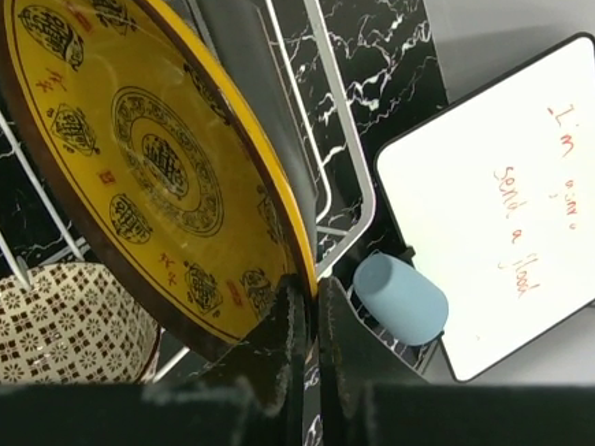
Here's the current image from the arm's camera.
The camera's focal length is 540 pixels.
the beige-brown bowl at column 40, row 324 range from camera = 29.3 cm.
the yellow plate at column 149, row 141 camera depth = 18.2 cm.
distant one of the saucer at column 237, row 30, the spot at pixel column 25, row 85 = The saucer at column 237, row 30.
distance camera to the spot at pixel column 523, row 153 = 62.3 cm.
